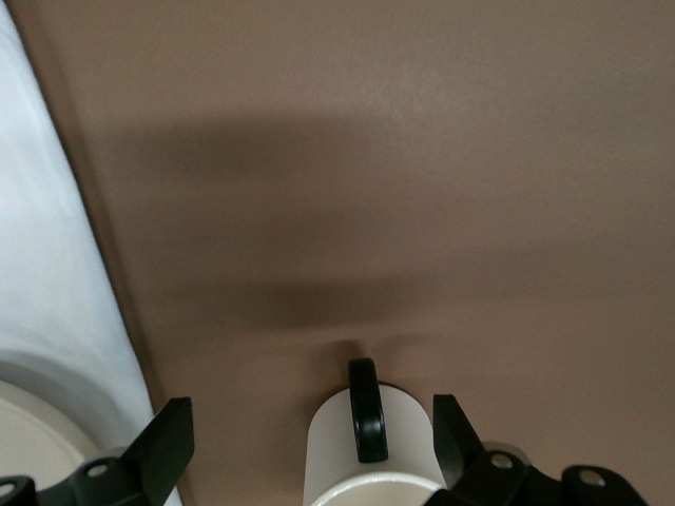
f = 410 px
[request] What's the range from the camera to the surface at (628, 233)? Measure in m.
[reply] That's 0.261 metres.
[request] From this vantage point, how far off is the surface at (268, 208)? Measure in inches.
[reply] 9.9 inches or so.
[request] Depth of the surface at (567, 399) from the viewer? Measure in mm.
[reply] 297 millimetres from the camera.
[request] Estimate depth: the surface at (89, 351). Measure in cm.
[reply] Looks like 27.1 centimetres.
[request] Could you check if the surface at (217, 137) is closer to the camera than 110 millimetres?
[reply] No
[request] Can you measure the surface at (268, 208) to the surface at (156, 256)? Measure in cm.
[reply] Around 7.9 centimetres.
